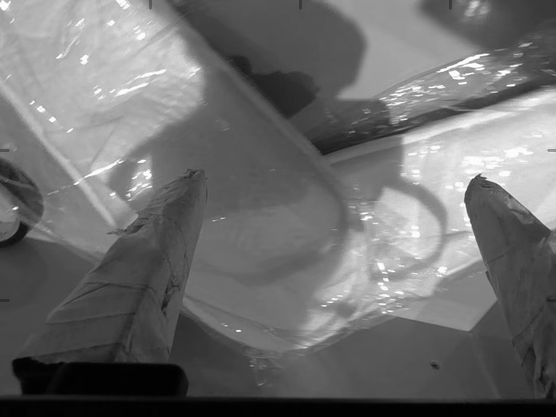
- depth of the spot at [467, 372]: 11.4 in
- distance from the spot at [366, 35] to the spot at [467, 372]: 10.6 in
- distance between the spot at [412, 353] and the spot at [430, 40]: 9.4 in
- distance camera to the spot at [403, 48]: 6.9 in
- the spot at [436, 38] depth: 6.7 in
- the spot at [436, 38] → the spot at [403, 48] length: 0.6 in
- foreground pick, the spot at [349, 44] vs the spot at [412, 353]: the spot at [349, 44]
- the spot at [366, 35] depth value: 6.8 in
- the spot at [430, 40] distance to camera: 6.8 in
